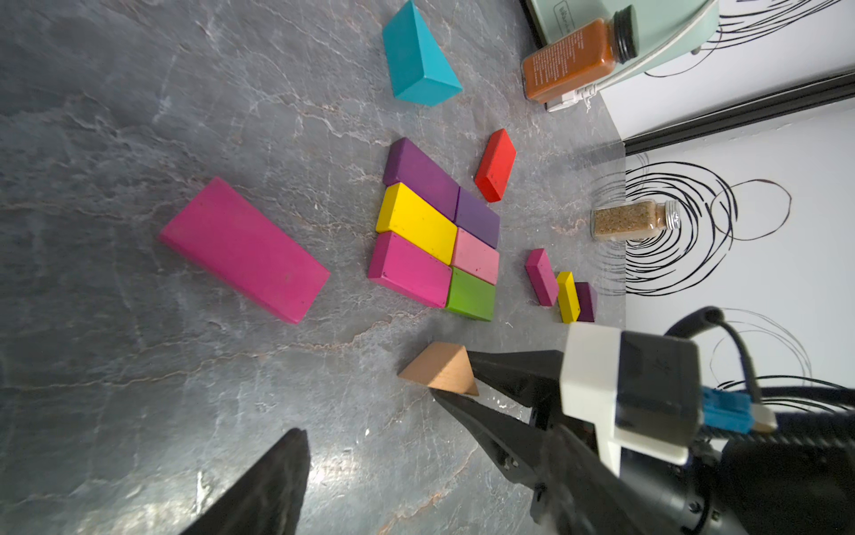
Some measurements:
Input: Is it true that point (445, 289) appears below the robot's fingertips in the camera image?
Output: Nope.
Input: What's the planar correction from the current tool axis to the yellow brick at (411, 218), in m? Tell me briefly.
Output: Go 0.008 m left and 0.029 m up.
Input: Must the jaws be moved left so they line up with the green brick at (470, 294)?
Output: Nope.
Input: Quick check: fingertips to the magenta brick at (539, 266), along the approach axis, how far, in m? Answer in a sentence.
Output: Depth-wise, along the approach, the magenta brick at (539, 266) lies in front of the fingers by 0.231 m.
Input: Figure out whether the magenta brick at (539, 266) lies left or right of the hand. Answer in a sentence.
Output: Aligning the TCP with the magenta brick at (539, 266) requires a shift to the right.
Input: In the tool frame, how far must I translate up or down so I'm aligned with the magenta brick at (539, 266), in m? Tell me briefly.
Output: The gripper should go 0.055 m down.
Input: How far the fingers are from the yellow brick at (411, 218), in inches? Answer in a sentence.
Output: The distance separating the yellow brick at (411, 218) from the fingertips is 5.0 in.
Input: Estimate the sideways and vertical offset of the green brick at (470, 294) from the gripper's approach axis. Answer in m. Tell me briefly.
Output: Move 0.037 m right and 0.033 m down.
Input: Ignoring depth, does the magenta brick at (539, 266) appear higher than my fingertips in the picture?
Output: Yep.
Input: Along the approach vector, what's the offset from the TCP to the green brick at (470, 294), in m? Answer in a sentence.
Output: Along the gripper's pointing direction, the green brick at (470, 294) lies ahead of the fingertips by 0.139 m.
